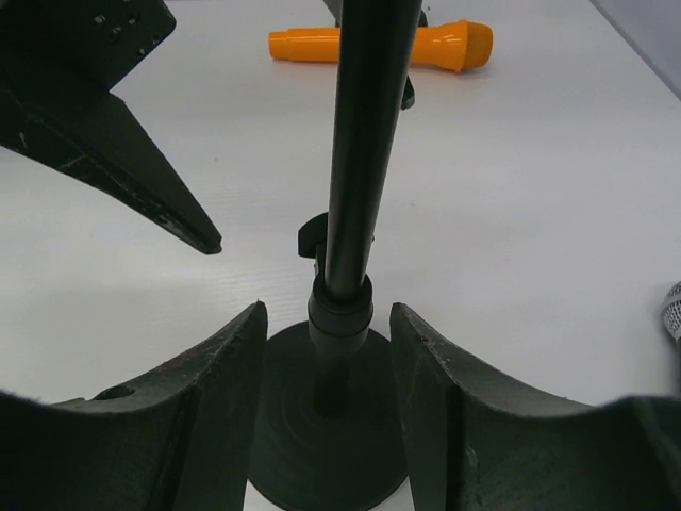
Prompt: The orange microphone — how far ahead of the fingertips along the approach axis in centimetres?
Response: The orange microphone is 35 centimeters ahead.

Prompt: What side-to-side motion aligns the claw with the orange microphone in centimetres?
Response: Probably 12 centimeters to the right.

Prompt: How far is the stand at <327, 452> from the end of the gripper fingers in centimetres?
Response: 12 centimeters away.

